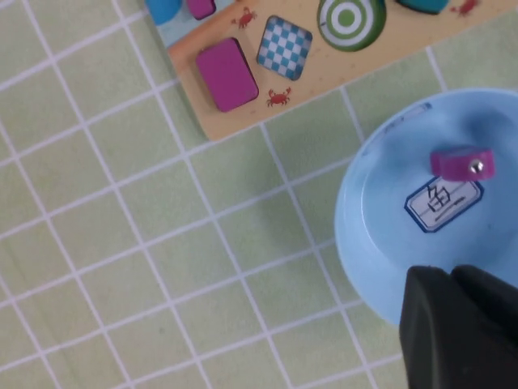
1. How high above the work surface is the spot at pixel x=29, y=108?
0.0 cm.
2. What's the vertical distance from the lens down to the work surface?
27.6 cm.
